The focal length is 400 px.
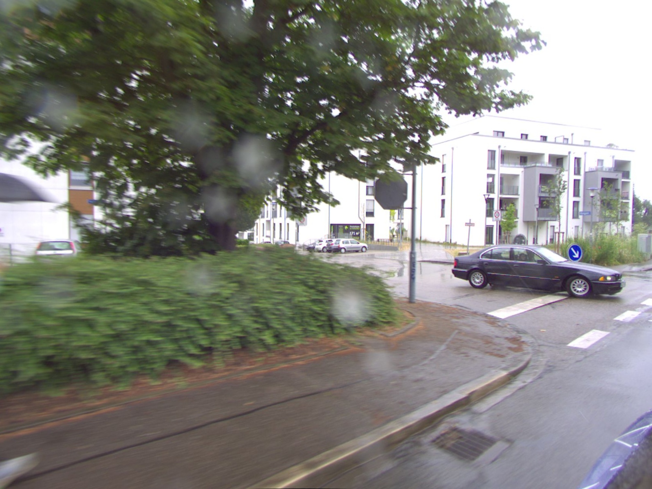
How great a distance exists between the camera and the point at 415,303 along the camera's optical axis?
959 cm

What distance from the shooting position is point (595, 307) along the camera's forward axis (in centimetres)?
954

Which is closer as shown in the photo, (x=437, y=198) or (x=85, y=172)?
(x=85, y=172)

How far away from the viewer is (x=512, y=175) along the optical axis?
182 ft

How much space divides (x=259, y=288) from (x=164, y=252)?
4.54 meters

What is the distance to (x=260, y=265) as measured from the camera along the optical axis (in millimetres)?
5400

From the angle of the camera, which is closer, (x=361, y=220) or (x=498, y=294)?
(x=498, y=294)

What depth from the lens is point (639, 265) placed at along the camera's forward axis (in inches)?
882

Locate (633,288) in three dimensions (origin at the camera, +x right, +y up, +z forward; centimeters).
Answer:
(963, -134, 1334)

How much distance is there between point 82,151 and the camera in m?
7.78

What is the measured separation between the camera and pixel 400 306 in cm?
857

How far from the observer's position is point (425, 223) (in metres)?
59.3

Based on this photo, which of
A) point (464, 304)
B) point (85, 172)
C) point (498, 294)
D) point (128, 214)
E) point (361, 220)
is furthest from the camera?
point (361, 220)

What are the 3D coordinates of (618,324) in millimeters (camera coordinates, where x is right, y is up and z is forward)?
(5345, -1418, 7777)

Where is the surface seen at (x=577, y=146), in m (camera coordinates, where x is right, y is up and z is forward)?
(34.18, 12.88, 57.24)

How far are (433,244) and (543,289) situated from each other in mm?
45456

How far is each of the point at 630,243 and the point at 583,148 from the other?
3599 cm

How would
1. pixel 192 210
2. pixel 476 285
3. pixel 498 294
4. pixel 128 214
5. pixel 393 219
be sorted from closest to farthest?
pixel 128 214
pixel 192 210
pixel 498 294
pixel 476 285
pixel 393 219

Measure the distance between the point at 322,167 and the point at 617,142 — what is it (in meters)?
68.7

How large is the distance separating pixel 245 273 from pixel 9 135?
642 cm

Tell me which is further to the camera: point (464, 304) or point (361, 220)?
point (361, 220)

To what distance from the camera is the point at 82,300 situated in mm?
3404

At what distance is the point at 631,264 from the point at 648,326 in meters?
18.4
